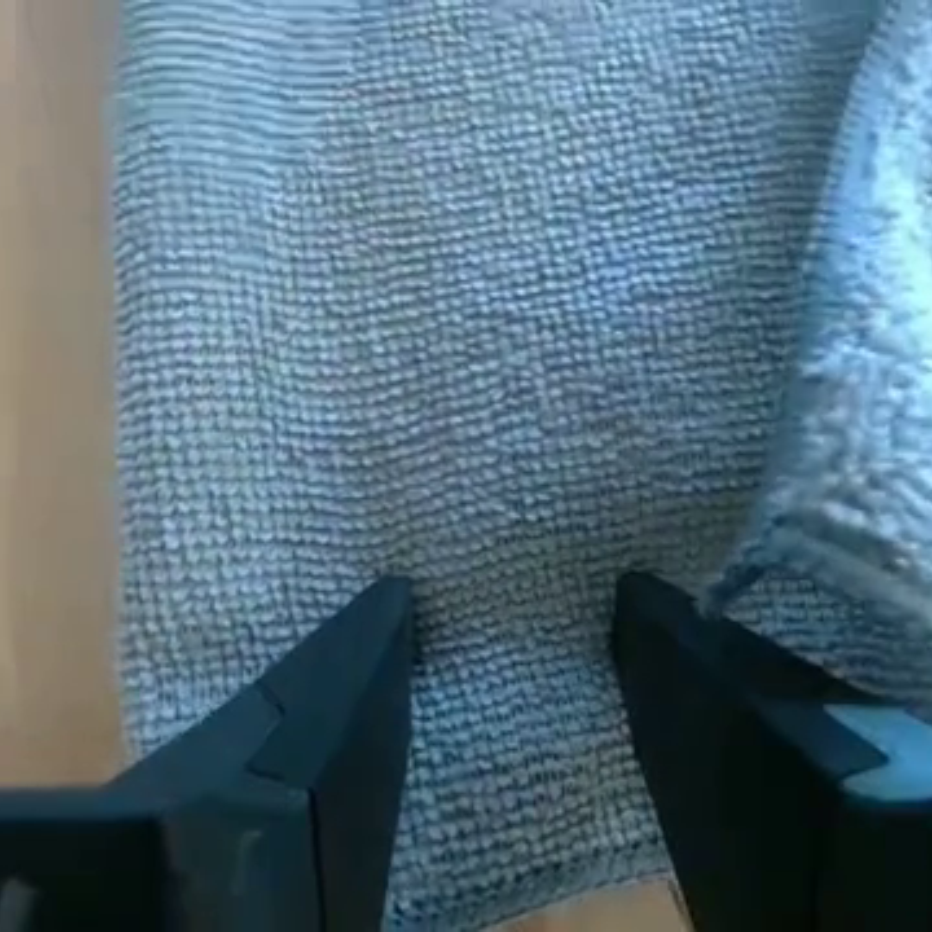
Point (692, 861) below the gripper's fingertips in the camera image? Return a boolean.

True

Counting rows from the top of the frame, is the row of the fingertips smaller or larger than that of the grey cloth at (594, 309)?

Larger

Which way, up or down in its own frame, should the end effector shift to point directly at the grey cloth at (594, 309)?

Up

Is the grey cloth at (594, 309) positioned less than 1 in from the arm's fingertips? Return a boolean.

False

